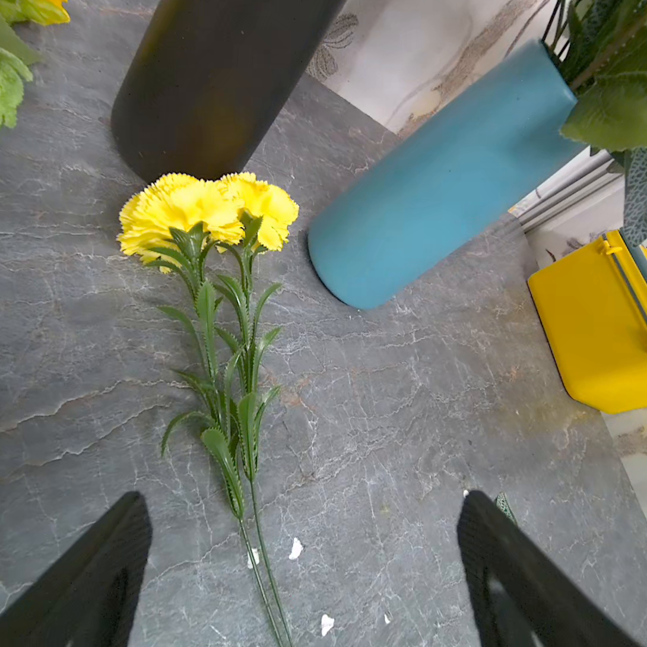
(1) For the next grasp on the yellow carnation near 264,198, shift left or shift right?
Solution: left
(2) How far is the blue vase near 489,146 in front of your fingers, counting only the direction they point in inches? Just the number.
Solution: 7.5
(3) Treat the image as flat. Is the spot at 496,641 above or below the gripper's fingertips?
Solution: Below
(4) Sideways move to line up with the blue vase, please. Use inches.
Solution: 4.6 to the right
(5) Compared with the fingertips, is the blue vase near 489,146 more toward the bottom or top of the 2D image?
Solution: Top
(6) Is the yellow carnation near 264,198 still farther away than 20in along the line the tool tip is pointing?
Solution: No
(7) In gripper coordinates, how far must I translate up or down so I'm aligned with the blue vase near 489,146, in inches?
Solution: 2.0 up
